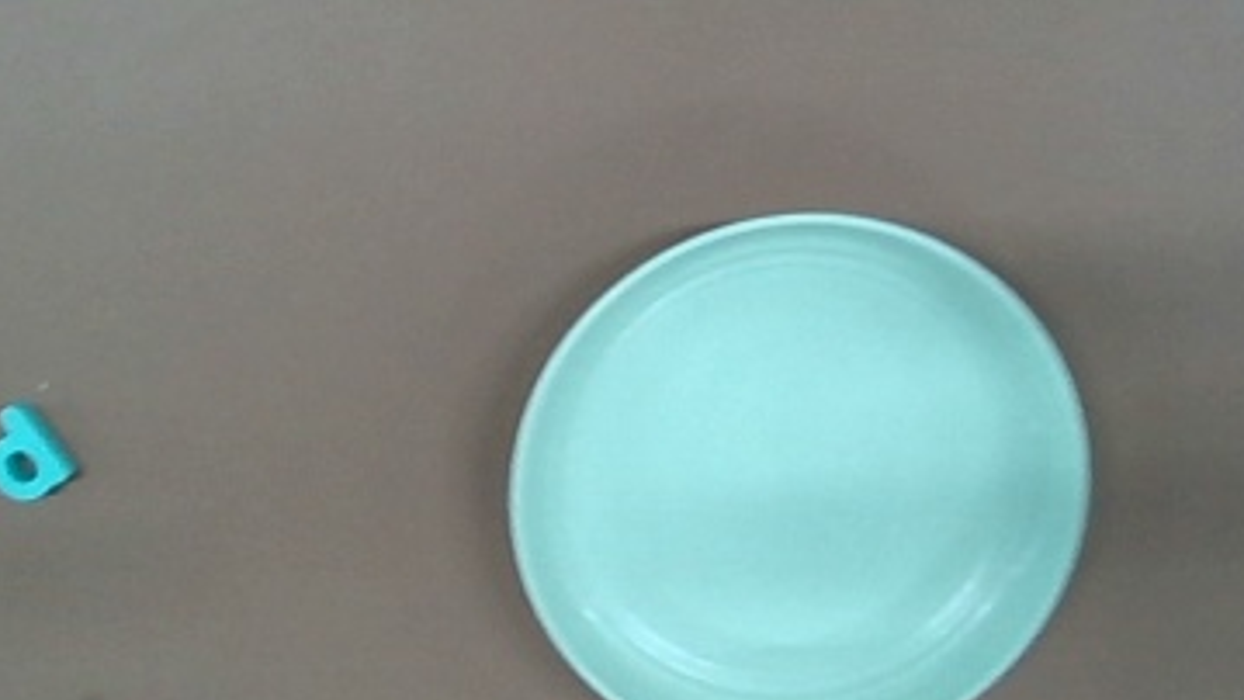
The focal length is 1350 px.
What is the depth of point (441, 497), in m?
0.483
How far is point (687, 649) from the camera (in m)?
0.494
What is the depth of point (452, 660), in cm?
49.9
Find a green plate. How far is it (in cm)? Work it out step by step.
Position in the image: (802, 455)
Endpoints: (511, 488), (1089, 488)
Size in pixels = 1089 - 511 = 578 px
Real size ≈ 20.0 cm
Depth = focal length × real size / size in pixels = 1350 × 20.0 / 578 = 46.7 cm
